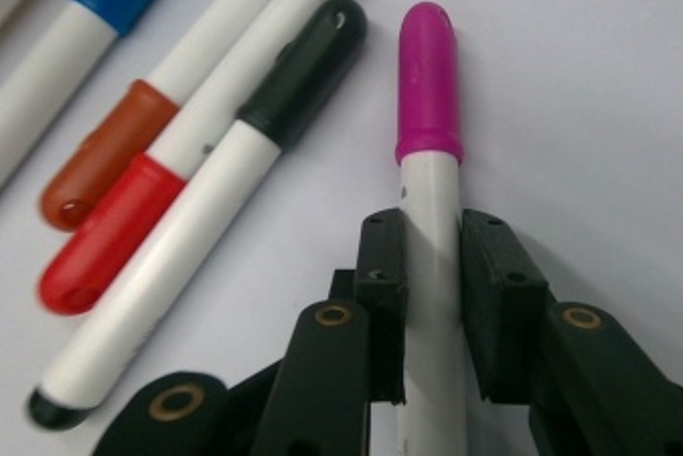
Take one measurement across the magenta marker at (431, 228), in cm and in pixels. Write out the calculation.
Physical size ≈ 1.1 cm
Edges: (406, 229), (459, 228)
Apparent size = √((459 − 406)² + (229 − 228)²) = 53 px
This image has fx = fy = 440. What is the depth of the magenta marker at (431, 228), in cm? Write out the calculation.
Depth = focal length × physical size / apparent size = 440 × 1.1 / 53 = 9.1 cm
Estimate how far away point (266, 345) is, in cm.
11.5
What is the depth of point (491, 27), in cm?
13.1
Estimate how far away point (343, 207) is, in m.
0.123
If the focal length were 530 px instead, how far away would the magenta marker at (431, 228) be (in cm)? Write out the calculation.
Depth = focal length × physical size / apparent size = 530 × 1.1 / 53 = 11.0 cm
